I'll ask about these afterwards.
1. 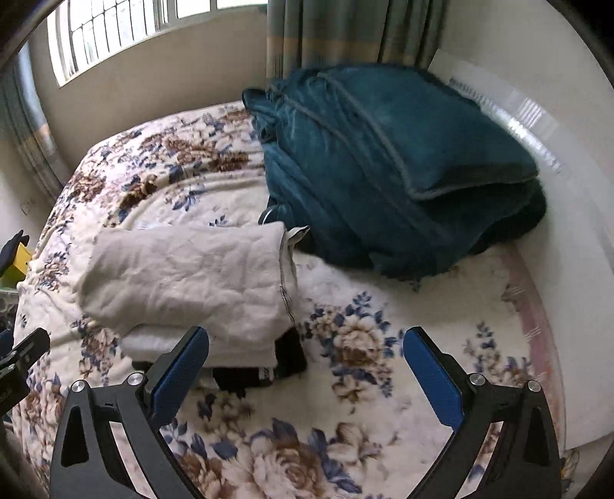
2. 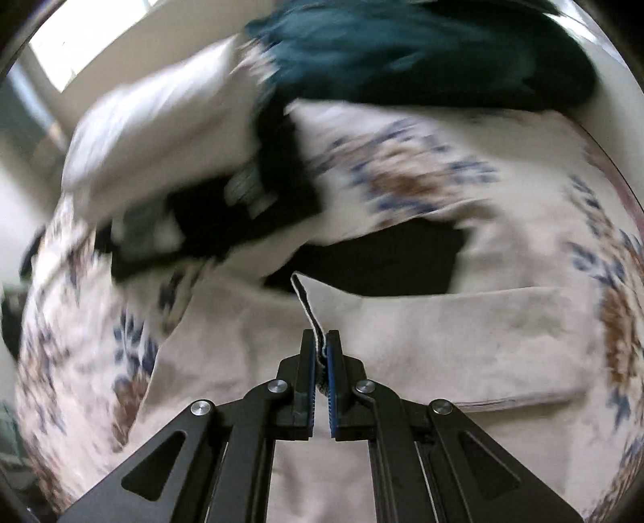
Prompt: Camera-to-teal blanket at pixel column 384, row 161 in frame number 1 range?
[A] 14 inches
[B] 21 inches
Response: [A] 14 inches

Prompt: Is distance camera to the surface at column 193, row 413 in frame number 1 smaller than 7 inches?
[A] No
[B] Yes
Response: [A] No

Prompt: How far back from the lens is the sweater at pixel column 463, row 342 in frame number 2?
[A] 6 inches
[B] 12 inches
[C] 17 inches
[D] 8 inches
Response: [A] 6 inches

